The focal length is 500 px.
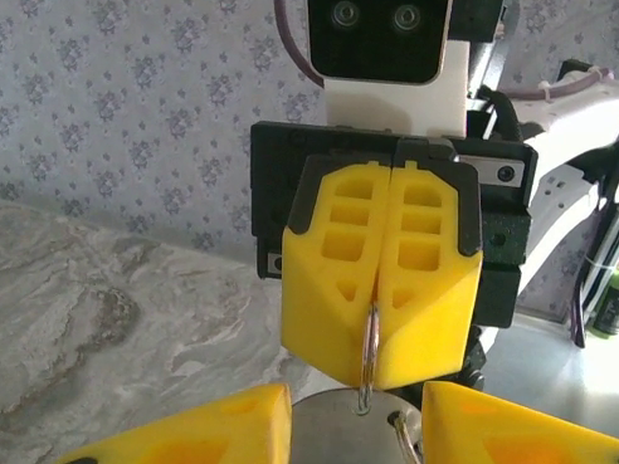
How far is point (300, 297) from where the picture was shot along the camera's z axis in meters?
0.120

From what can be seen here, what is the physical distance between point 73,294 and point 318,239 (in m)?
0.577

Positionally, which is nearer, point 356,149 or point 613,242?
point 356,149

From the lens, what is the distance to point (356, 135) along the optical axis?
0.166m

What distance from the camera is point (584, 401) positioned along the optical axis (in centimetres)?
59.7

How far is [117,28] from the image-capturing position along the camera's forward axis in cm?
72.5

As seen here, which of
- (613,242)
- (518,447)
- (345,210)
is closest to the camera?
(518,447)

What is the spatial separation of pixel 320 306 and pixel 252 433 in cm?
4.5

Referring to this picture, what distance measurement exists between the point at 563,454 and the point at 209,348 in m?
0.543

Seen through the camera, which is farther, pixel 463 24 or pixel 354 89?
pixel 354 89

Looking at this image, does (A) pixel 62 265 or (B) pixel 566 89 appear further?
(A) pixel 62 265

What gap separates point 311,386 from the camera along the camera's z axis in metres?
0.548

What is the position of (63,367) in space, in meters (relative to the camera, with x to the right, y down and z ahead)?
(-0.247, 0.137, 0.517)

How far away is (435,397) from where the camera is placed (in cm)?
8.1

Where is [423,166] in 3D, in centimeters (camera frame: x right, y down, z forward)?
(3.5, -2.0, 14.7)

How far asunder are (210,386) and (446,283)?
46.0cm

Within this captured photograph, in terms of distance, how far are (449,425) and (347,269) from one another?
5.1 cm

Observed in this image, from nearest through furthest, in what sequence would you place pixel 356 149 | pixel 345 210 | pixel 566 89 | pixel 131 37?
pixel 345 210 < pixel 356 149 < pixel 566 89 < pixel 131 37

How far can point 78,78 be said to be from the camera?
2.525 ft

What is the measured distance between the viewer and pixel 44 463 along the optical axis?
0.425 m

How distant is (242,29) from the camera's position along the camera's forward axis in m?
0.691

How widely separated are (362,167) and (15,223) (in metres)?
0.735

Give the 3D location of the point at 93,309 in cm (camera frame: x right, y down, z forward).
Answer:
(-25.3, 9.2, 60.2)
